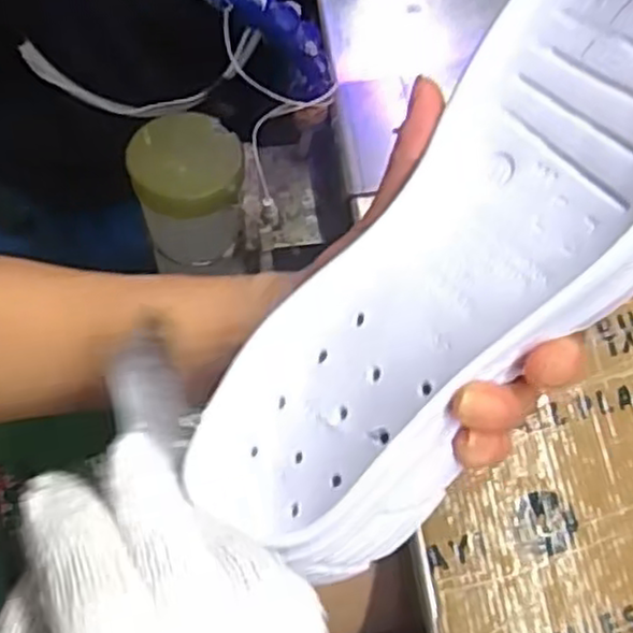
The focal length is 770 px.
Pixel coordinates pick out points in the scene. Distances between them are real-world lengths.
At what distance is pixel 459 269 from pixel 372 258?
1.27 inches

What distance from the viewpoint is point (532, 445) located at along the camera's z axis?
1.325 ft

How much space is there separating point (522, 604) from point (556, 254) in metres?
0.21

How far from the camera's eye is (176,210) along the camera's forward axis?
0.49m

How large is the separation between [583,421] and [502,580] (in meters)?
0.10

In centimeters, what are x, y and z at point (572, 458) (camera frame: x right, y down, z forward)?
(13.6, 7.6, 40.0)

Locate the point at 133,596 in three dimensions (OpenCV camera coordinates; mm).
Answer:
(-44, 68, 189)

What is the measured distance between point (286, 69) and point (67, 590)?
35.4cm

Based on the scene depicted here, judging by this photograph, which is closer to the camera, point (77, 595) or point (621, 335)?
point (77, 595)

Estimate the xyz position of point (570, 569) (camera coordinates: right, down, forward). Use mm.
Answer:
(128, 127, 378)

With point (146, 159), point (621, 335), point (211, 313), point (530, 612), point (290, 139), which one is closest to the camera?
point (211, 313)

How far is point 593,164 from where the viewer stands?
250mm

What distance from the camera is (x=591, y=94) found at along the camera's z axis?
0.25 meters

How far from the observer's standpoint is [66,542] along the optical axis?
0.20 meters

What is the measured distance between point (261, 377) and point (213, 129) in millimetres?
274

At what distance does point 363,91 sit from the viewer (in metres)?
0.51

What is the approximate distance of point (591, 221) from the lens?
24.3 cm

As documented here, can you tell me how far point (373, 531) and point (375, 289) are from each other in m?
0.09

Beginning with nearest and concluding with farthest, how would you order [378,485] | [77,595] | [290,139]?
[77,595] < [378,485] < [290,139]

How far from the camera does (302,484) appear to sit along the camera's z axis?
0.27 m

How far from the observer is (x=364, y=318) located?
283 mm

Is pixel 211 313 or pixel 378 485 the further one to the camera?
pixel 211 313

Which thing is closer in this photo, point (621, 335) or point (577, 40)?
point (577, 40)
